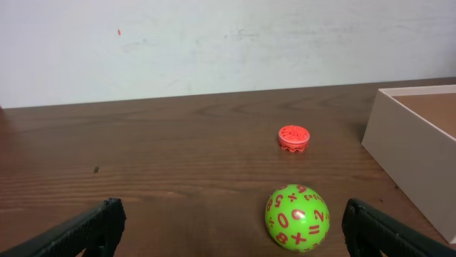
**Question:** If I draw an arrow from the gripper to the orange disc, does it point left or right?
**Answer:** Right

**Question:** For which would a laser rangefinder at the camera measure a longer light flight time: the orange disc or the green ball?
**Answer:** The orange disc

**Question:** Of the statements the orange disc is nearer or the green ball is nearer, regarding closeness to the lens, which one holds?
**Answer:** The green ball is nearer

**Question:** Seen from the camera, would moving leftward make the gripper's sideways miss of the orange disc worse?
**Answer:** Yes

